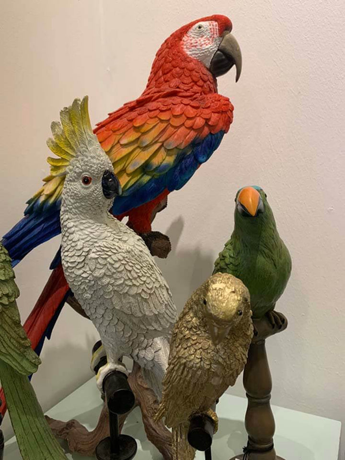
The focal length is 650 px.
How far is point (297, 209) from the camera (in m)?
1.07
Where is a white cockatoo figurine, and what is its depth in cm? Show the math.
Location: (110, 257)
Endpoints: (62, 110), (158, 396)
Size in pixels = sqrt((158 - 62)^2 + (396 - 110)^2) = 302 px
Real size ≈ 34.8 cm
Distance from the camera = focal length * real size / size in pixels = 650 * 34.8 / 302 = 74.9 cm
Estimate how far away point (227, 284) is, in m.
0.66
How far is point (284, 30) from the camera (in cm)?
105.3
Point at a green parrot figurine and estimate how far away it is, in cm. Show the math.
Location: (257, 254)
Endpoints: (246, 187), (272, 327)
Size in pixels = sqrt((272 - 246)^2 + (327 - 187)^2) = 142 px
Real size ≈ 17.6 cm
Distance from the camera = focal length * real size / size in pixels = 650 * 17.6 / 142 = 80.6 cm
